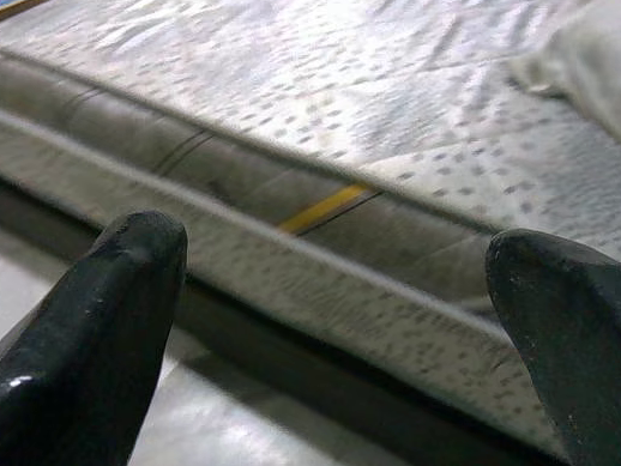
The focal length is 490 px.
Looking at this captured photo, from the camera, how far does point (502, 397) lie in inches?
15.23

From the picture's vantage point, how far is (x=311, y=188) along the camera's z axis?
360 mm

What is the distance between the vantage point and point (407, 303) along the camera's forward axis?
14.45 inches

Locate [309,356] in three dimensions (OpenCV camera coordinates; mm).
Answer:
(-1, 130, 520)

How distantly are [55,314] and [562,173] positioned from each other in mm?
348

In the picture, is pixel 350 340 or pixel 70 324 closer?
pixel 70 324

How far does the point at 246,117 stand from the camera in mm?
400

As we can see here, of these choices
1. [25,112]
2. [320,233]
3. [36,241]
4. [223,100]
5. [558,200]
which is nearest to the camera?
[558,200]

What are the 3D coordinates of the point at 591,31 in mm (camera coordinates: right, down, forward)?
(200, -143, 336)

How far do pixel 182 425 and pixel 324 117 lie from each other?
1.578ft

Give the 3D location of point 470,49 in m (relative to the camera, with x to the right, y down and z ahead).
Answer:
(0.150, -0.173, 0.447)

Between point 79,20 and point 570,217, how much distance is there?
1.816 ft

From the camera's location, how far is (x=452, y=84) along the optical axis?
0.410 meters

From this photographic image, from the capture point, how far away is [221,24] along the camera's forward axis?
0.514 metres

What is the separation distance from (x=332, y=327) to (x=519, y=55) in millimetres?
306

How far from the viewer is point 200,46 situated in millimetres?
486

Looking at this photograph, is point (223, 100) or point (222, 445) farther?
point (222, 445)

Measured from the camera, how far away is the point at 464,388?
41.0 cm

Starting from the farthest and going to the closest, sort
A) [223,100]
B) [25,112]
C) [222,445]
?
1. [222,445]
2. [25,112]
3. [223,100]

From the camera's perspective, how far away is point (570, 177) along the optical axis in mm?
332

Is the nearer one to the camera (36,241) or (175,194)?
(175,194)

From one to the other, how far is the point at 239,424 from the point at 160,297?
24.64 inches

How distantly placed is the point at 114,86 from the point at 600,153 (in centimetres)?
41.4
